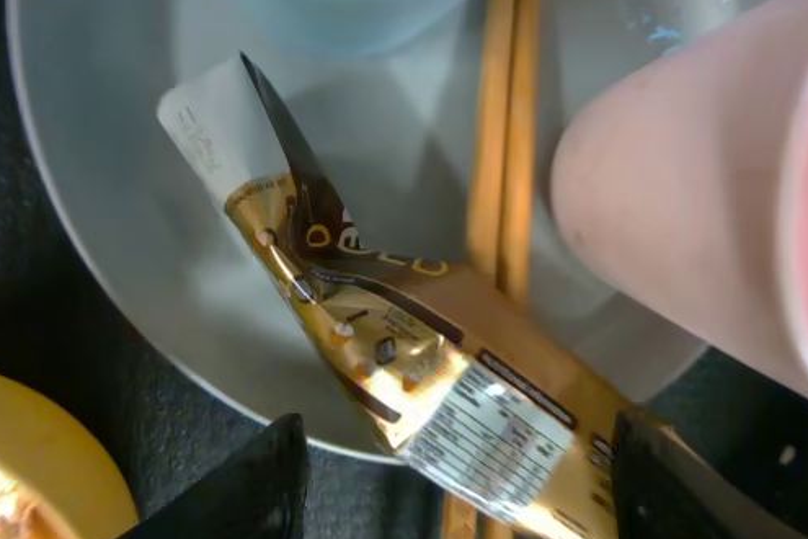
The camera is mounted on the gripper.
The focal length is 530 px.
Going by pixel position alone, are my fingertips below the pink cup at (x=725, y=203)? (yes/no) Yes
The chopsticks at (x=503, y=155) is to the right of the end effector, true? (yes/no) Yes
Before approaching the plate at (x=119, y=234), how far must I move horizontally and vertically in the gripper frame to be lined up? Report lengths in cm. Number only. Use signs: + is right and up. (-7.3, 2.6)
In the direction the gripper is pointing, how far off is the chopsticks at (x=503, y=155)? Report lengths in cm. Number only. 6.1
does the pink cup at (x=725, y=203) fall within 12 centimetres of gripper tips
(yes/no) Yes
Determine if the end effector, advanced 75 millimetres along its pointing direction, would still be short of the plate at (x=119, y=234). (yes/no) No
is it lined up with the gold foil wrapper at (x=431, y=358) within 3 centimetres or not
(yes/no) Yes
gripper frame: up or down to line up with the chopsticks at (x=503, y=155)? up
